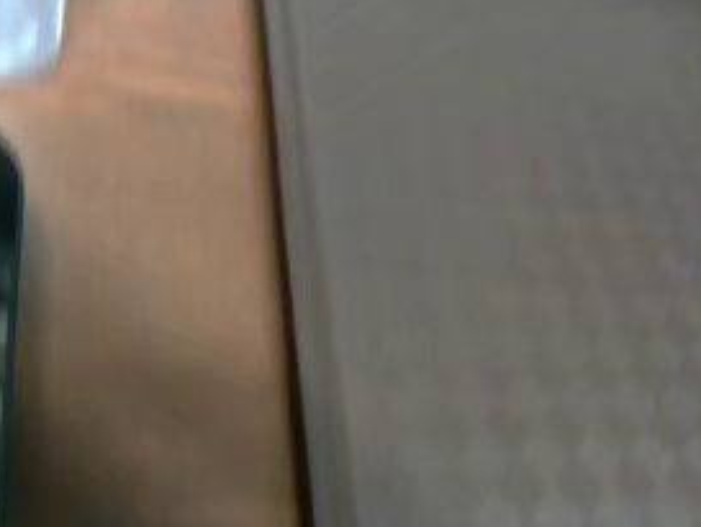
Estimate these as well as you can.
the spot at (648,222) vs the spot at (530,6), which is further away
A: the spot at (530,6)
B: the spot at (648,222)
A
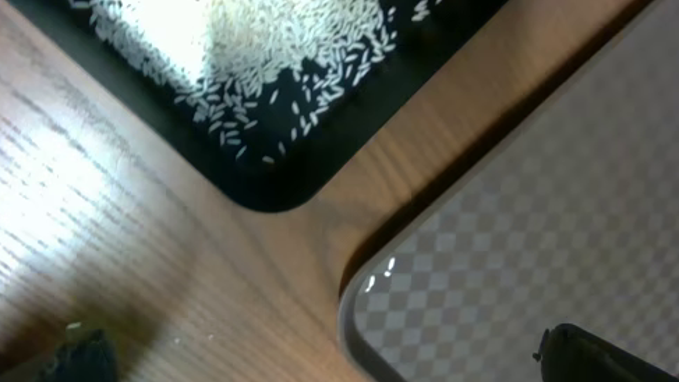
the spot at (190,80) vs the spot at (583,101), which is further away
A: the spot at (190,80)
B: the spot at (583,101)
B
